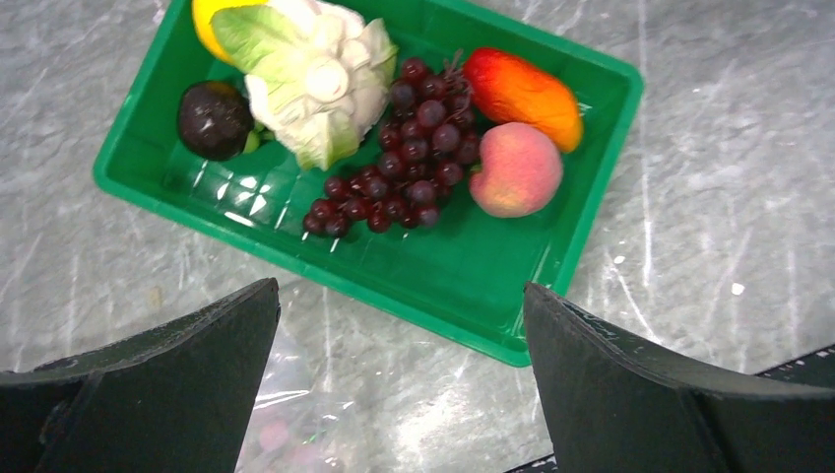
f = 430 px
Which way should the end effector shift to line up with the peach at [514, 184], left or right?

Right

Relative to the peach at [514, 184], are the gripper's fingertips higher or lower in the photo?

Lower

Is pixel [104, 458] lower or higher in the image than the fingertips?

Lower

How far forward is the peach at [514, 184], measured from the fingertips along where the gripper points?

147 mm

